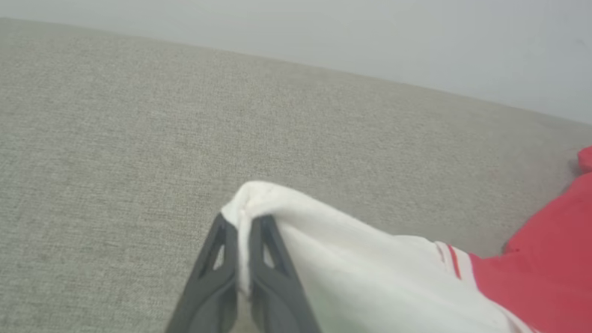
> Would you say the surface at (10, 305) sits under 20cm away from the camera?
Yes.
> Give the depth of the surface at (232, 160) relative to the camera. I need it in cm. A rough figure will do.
I'd say 24cm.
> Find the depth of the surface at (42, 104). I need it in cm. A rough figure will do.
Its depth is about 24cm.
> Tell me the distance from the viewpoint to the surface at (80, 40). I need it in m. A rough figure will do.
It's about 0.35m away.
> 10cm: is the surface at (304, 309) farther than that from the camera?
No.
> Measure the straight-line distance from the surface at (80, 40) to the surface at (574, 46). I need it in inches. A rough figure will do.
Roughly 29in.
